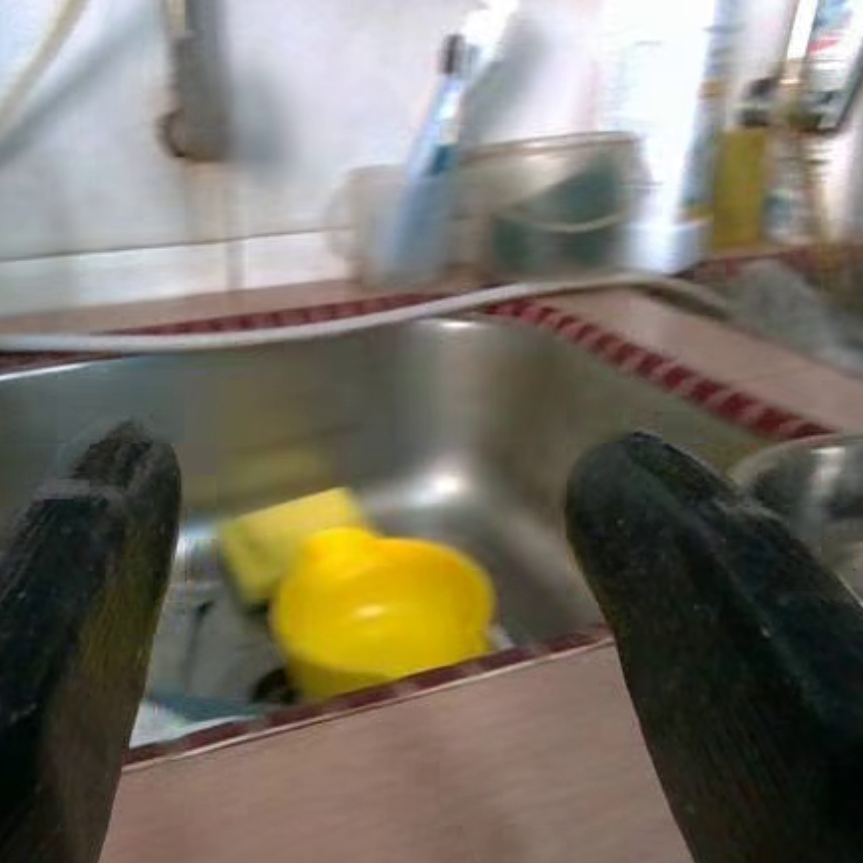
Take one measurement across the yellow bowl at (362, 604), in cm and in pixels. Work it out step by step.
Real span ≈ 11.2 cm
Opposite edges: (272, 629), (481, 572)
Span in the image = sqrt((481 - 272)^2 + (629 - 572)^2) = 217 px
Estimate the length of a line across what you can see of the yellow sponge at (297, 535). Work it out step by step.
Real span ≈ 9.9 cm
Opposite edges: (229, 570), (358, 505)
Span in the image = sqrt((358 - 229)^2 + (570 - 505)^2) = 144 px
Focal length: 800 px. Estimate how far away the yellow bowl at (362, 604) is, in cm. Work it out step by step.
Depth = focal length * real span / span in the image = 800 * 11.2 / 217 = 41.3 cm
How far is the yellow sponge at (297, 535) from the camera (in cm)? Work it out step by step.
Depth = focal length * real span / span in the image = 800 * 9.9 / 144 = 55.0 cm
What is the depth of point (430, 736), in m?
0.19
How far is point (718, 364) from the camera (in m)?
0.42
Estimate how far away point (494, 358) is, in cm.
53.0
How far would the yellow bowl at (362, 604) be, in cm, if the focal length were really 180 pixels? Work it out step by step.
Depth = focal length * real span / span in the image = 180 * 11.2 / 217 = 9.3 cm
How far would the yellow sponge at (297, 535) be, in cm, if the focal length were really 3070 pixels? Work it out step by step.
Depth = focal length * real span / span in the image = 3070 * 9.9 / 144 = 211.1 cm
